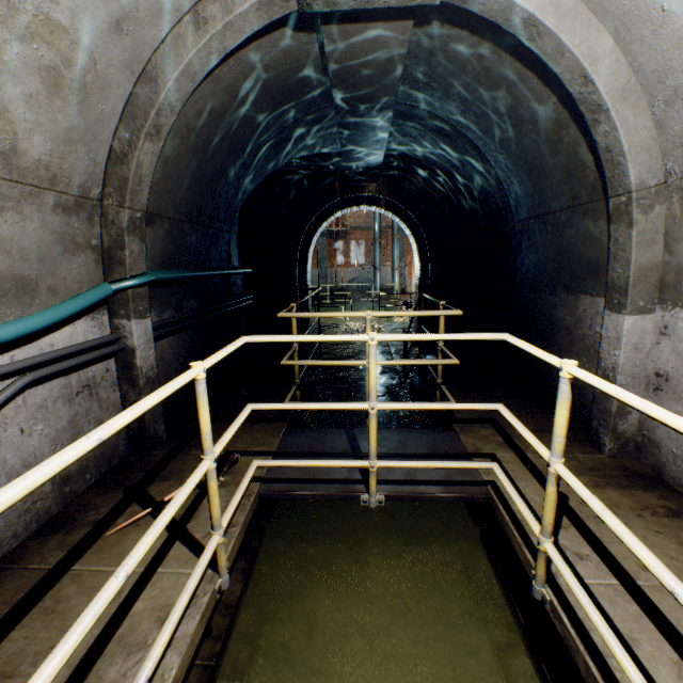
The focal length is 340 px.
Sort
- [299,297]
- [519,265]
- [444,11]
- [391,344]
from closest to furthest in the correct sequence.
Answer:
[444,11] < [519,265] < [299,297] < [391,344]

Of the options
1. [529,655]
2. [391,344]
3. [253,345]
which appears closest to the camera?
[529,655]

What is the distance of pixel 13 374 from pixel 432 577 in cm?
353

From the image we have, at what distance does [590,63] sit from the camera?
2379mm

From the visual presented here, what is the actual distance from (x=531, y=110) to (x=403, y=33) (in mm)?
1461

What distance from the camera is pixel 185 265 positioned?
4.23 meters

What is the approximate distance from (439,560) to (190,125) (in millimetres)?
4818

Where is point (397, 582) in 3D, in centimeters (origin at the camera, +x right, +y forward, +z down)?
(49, 297, 209)

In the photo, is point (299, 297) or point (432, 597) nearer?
point (432, 597)

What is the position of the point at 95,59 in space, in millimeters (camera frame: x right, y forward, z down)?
(-1587, 2203, -1821)

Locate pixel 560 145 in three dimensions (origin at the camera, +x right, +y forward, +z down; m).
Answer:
(2.18, 3.39, -1.95)

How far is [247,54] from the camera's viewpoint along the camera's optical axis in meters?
3.16

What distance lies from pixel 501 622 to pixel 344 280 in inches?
904

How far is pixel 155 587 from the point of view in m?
1.88

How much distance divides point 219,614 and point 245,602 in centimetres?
29

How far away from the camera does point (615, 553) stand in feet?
6.68

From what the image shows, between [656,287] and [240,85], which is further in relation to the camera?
[240,85]

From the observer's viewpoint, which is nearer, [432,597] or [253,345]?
[432,597]

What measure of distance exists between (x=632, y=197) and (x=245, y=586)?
13.9ft

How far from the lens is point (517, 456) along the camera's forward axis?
3.06 meters

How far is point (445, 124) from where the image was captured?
4.80m

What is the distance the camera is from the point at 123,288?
2.86 m

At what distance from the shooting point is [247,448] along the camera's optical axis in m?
3.28
